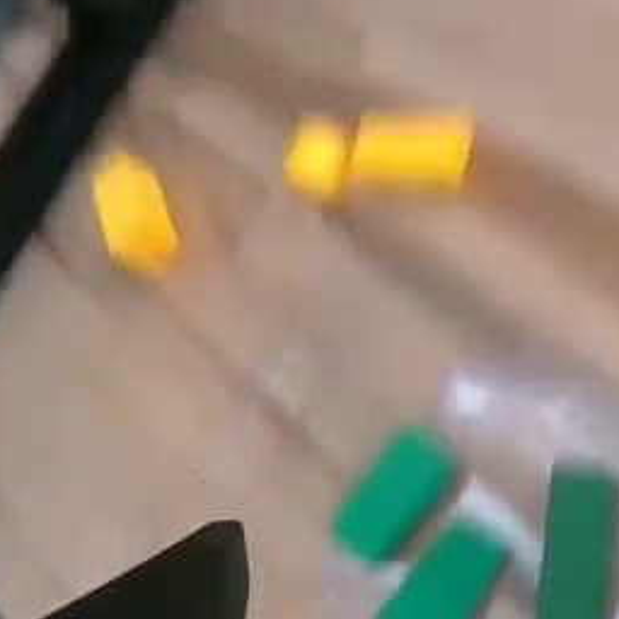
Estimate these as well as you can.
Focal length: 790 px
[request] To help a person at the camera spot the small yellow block @ (x=126, y=189), should I tell them it's left or right of the green block @ (x=429, y=612)?
A) left
B) right
[reply] A)
[request] After a left-right flip of the picture, where would the green block @ (x=429, y=612) sit relative to the small yellow block @ (x=126, y=189): left or right?
A) left
B) right
[reply] A)
